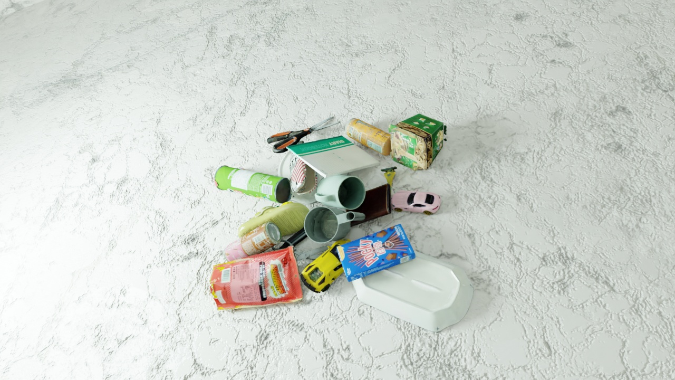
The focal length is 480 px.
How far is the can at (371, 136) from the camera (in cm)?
132.1
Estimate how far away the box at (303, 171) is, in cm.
126.2
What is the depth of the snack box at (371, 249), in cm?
107.0
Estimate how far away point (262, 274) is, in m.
1.089
